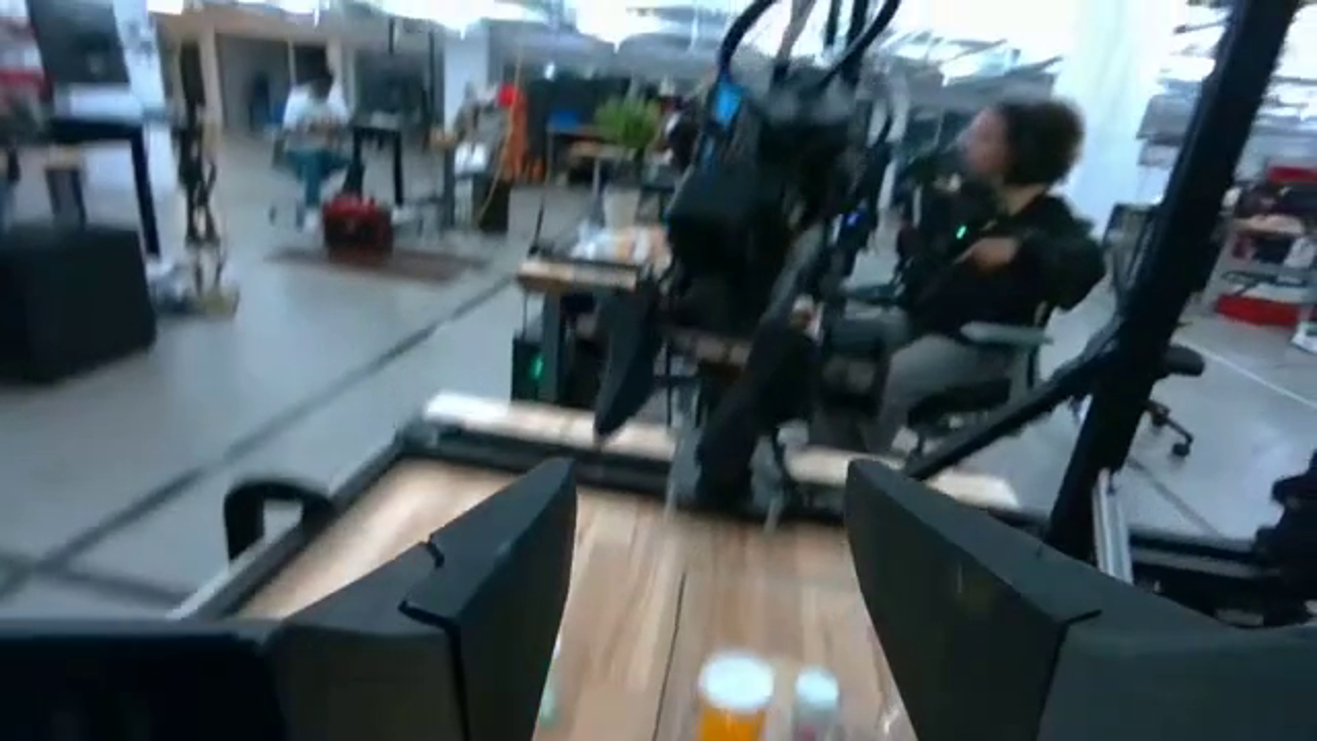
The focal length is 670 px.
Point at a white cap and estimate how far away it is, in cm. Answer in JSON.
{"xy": [737, 672], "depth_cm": 41.6}
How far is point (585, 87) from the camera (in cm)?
473.5
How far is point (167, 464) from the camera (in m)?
2.181
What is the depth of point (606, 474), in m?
0.745
